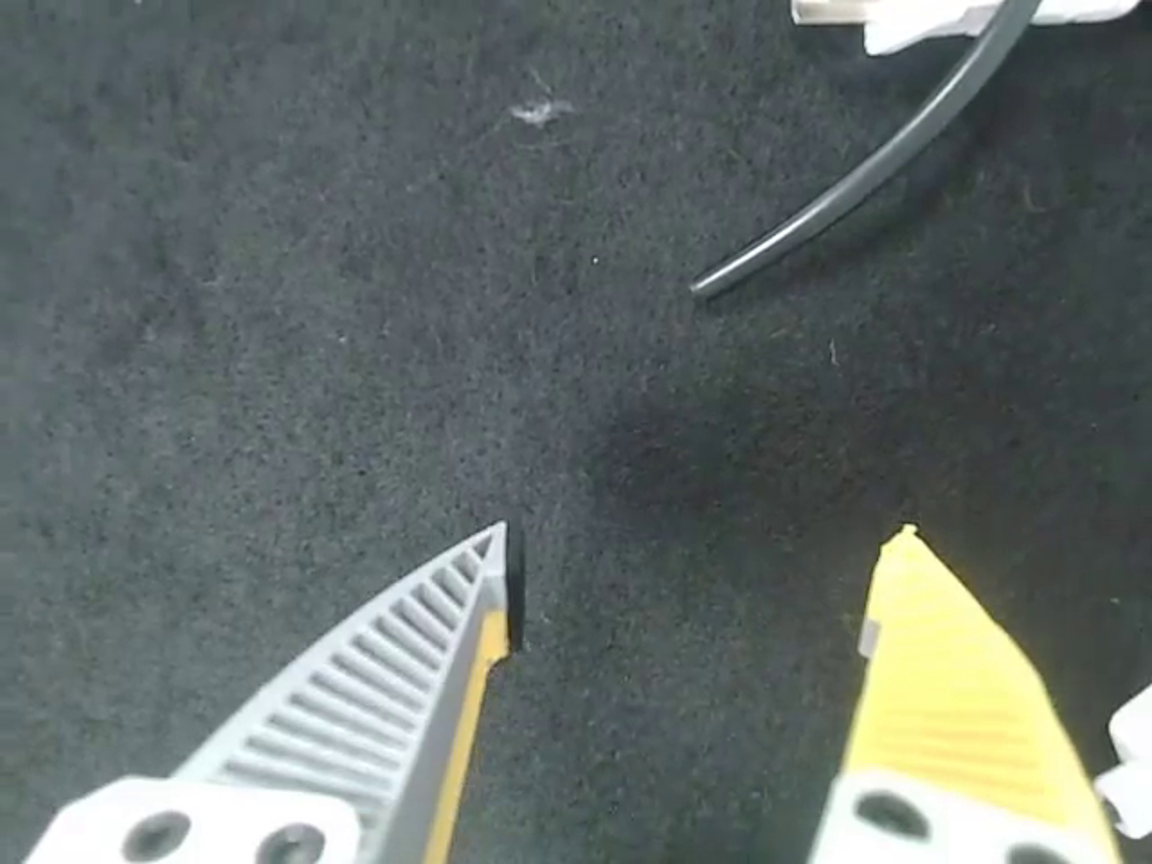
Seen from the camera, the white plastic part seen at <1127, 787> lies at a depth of 14.9 centimetres.
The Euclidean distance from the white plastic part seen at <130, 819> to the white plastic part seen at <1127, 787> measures 16.6 centimetres.
